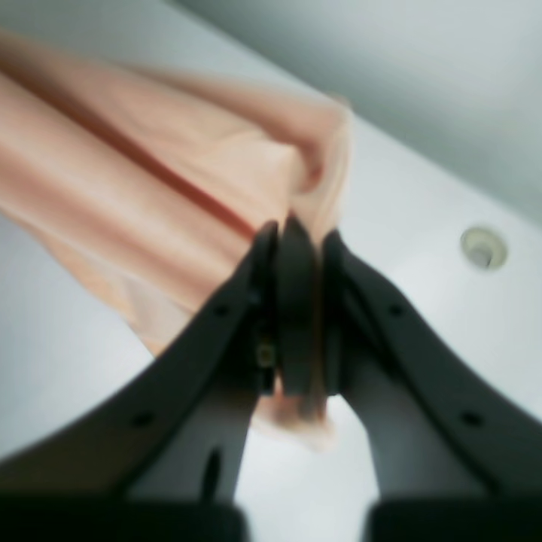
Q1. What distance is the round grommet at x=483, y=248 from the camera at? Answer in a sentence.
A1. The round grommet at x=483, y=248 is at a depth of 55.9 cm.

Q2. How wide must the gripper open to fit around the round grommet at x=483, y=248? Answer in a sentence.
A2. Width-wise, the round grommet at x=483, y=248 comes in at 6.6 cm.

